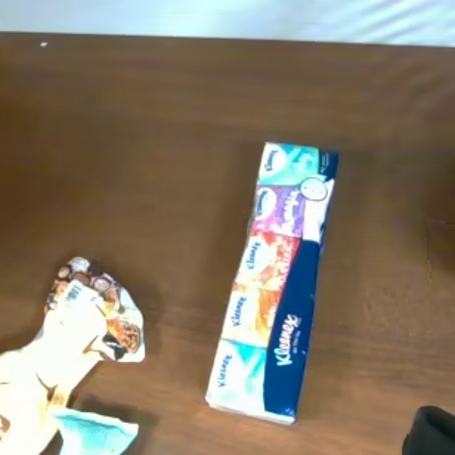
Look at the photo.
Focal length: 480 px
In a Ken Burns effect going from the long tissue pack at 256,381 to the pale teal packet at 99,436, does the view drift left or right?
left
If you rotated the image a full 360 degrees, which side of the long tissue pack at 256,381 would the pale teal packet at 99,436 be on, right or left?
left
